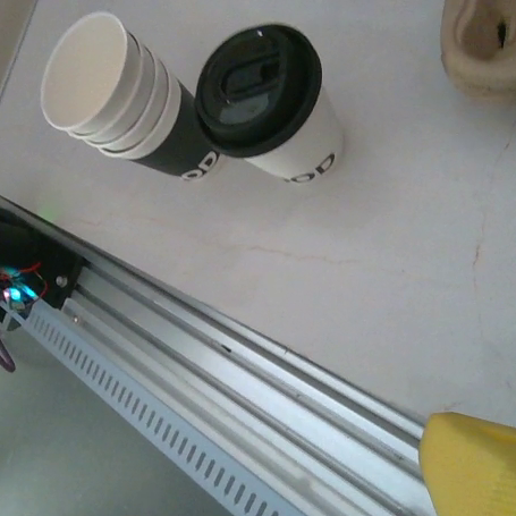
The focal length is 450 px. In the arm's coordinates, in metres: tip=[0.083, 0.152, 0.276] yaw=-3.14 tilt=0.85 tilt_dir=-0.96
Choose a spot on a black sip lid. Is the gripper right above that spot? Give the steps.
Black sip lid: pixel (259, 84)
Spot straight below the gripper: (404, 384)
Error right in the image ≈ -0.048 m
Error up in the image ≈ 0.182 m
Image right, in the arm's axes = (cos(yaw), sin(yaw)) = (cos(-3.14), sin(-3.14)) = (-1.000, -0.002)
Image up, in the arm's axes = (-sin(yaw), cos(yaw)) = (0.002, -1.000)
Move = error right × image right + error up × image up = -0.048 × (-1.000, -0.002) + 0.182 × (0.002, -1.000) = (0.048, -0.182) m
New position = tip + move = (0.083, 0.152) + (0.048, -0.182) = (0.131, -0.030) m
Distance to move = √(0.048² + (-0.182)²) = 0.188 m
Lined up (within 0.02 m)? 0.188 ≥ 0.02, so no
